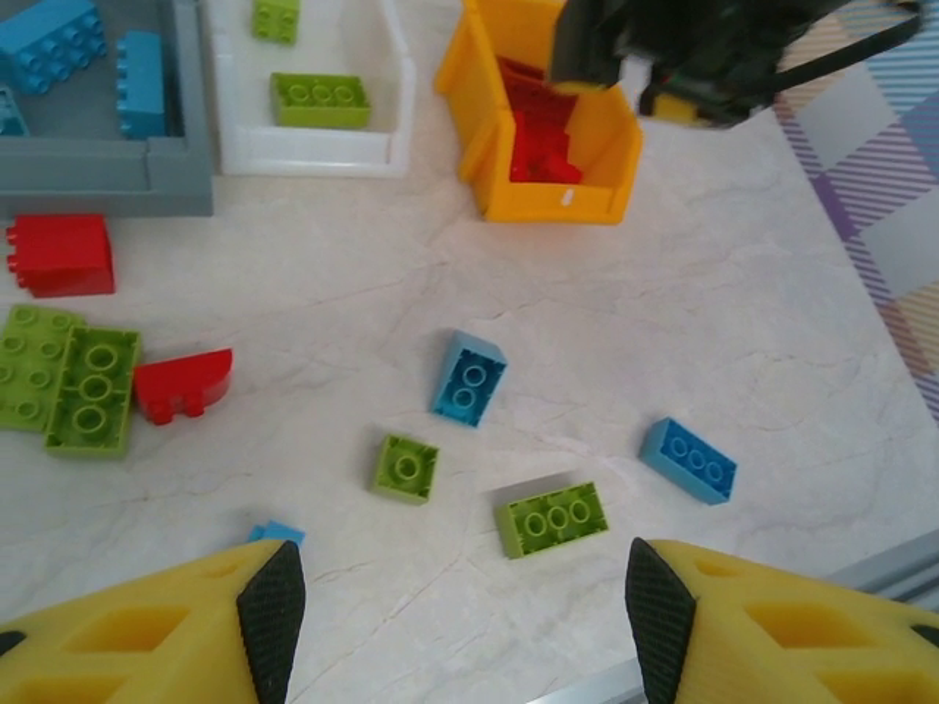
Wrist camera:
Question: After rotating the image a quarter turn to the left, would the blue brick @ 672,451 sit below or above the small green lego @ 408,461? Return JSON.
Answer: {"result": "above"}

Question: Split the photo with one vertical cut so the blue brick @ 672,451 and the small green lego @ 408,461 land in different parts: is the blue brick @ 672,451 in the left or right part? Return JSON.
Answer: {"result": "right"}

